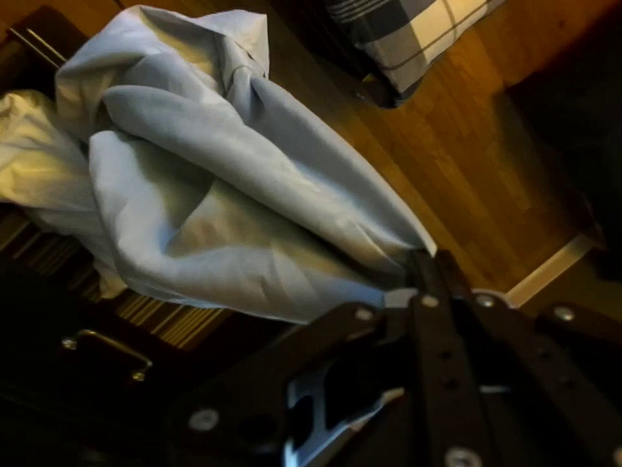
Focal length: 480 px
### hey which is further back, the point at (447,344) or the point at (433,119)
the point at (433,119)

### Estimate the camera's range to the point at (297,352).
around 0.3 feet

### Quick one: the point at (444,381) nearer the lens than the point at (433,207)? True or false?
true

